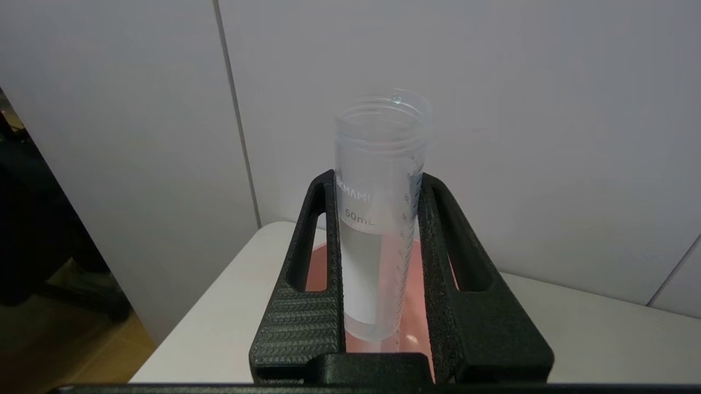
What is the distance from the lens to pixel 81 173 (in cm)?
51.6

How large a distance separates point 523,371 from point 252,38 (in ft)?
1.02

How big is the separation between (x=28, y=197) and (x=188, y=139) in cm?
62.8

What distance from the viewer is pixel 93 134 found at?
0.45m

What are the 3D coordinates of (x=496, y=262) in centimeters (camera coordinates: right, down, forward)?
(15.1, 6.9, 35.7)

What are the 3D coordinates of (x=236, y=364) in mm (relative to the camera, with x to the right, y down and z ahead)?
(-90, 139, 287)

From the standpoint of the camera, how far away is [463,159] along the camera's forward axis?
303 mm

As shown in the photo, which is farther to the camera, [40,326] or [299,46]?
[40,326]

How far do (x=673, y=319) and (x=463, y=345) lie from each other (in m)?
0.37

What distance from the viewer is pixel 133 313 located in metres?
1.20

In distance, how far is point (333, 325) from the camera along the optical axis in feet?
0.24

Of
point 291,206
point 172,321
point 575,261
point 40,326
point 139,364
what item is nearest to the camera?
point 575,261

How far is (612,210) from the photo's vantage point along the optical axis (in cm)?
28.5

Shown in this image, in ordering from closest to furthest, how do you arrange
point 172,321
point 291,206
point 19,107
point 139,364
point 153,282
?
point 291,206 < point 19,107 < point 153,282 < point 172,321 < point 139,364

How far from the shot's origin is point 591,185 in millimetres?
279

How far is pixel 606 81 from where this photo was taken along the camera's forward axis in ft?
0.77

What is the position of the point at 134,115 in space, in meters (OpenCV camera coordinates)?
(-0.244, -0.090, 0.402)

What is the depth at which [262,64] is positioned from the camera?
312mm

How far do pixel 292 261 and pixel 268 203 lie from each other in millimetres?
334

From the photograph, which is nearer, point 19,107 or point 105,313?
point 19,107

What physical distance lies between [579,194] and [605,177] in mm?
23

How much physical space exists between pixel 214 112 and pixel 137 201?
242 mm

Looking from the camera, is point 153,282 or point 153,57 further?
point 153,282
